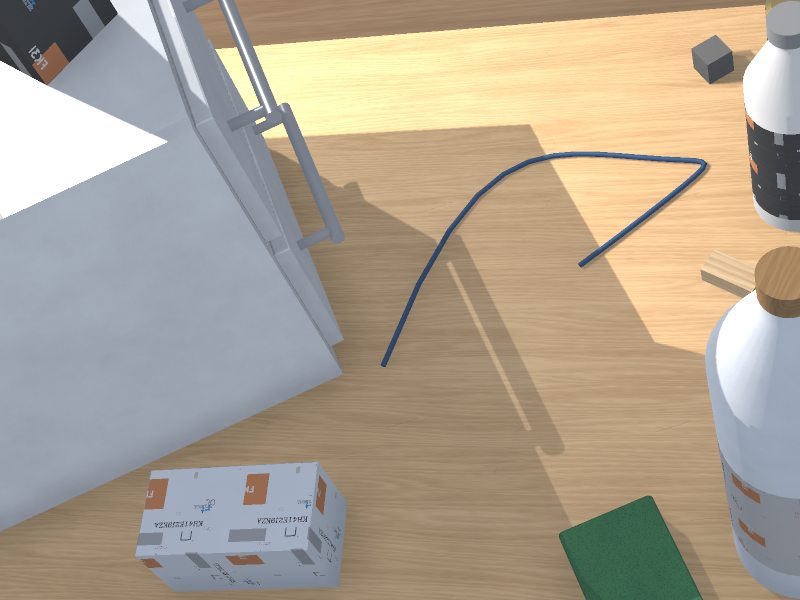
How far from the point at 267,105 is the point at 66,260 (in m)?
0.17

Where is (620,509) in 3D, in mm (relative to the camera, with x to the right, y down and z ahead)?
(146, 139, 885)

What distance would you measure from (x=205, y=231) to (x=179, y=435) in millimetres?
223

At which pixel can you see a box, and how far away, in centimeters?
(243,527), 90.3 centimeters

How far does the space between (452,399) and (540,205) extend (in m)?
0.18

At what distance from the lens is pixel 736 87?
1.08 metres

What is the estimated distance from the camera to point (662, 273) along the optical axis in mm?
1006

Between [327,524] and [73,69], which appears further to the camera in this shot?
[327,524]

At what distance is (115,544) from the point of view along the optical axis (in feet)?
3.30

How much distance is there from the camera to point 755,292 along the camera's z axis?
2.144ft

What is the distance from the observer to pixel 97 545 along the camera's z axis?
101.1 centimetres

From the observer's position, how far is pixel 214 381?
0.99 meters

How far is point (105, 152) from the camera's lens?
806mm

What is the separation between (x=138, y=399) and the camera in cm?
97.4

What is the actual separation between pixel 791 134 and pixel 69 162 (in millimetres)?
475

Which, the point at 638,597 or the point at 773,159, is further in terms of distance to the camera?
the point at 773,159

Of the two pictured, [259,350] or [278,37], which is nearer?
[259,350]

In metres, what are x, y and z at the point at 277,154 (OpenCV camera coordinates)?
(-0.108, -0.129, 1.179)
